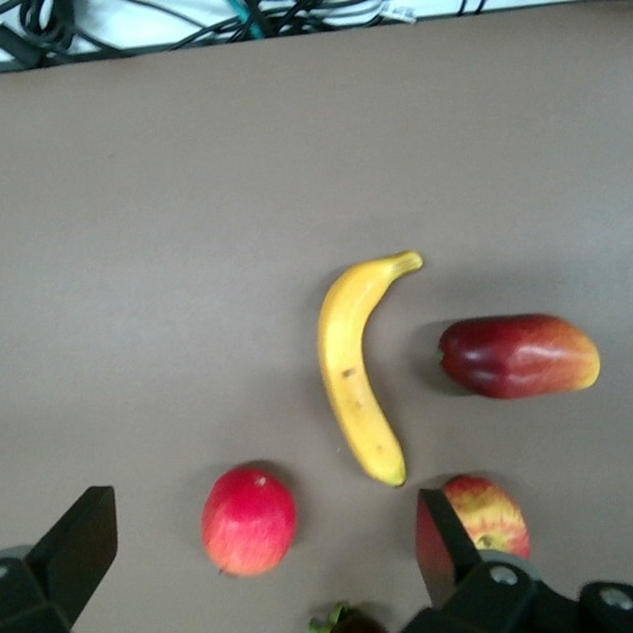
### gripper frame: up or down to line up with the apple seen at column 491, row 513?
Down.

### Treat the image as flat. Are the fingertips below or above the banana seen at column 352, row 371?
Below.

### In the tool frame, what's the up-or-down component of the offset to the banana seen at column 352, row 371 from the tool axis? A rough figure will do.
3 mm up.

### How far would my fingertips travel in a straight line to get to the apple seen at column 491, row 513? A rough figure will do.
271 mm.

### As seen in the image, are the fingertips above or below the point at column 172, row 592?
Above.

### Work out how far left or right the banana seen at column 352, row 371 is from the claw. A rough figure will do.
52 mm to the right.

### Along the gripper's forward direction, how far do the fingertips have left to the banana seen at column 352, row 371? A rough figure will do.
237 mm.

